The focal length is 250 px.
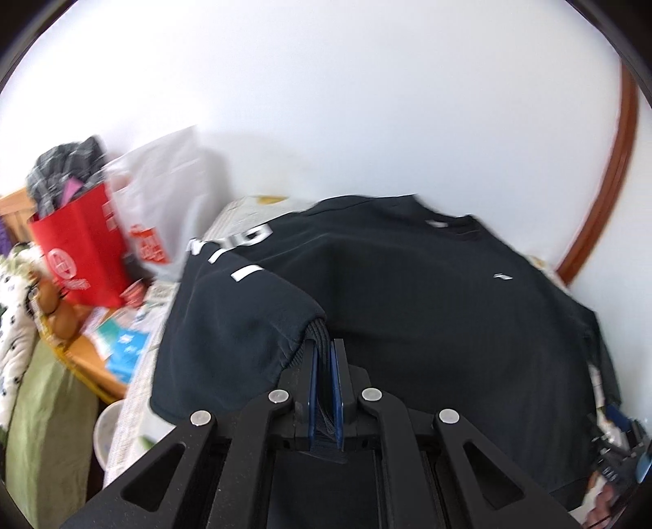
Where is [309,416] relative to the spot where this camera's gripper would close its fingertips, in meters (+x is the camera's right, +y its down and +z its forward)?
(-0.003, 0.005, -0.064)

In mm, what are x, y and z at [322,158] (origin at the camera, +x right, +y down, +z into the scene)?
(2, -239, 439)

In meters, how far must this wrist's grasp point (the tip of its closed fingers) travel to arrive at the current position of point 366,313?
0.159

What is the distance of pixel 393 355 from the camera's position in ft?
0.811

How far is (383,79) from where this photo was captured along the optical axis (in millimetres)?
323

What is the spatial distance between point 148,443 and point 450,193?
63.5cm

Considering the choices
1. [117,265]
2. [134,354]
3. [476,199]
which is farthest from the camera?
[476,199]

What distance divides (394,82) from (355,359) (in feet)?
1.476

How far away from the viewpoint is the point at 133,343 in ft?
1.056

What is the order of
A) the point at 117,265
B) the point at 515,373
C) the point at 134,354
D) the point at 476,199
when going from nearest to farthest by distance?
the point at 515,373 < the point at 134,354 < the point at 117,265 < the point at 476,199

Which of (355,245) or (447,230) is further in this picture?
(447,230)

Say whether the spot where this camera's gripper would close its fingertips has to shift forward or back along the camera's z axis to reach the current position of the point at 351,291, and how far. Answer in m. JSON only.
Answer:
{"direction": "forward", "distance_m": 0.165}

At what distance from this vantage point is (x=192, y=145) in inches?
13.99

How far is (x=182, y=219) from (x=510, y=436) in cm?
60.5

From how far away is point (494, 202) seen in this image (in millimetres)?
463

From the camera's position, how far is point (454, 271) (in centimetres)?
36.6

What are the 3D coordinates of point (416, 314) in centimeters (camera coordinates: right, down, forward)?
(11.6, 4.0, 29.1)

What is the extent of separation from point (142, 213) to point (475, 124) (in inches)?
25.89

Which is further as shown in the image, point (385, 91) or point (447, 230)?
point (447, 230)

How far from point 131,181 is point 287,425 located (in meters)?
0.457

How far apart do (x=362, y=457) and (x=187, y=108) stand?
609 millimetres

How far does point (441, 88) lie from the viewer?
0.317 m

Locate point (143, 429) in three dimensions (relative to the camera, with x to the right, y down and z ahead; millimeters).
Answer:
(-165, 136, 157)

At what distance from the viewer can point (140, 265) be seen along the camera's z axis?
0.457 meters

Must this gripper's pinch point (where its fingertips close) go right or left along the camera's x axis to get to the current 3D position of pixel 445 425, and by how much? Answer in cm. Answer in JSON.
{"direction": "right", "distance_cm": 3.5}

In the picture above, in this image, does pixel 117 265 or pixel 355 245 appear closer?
pixel 355 245

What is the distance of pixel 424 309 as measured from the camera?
0.983 ft
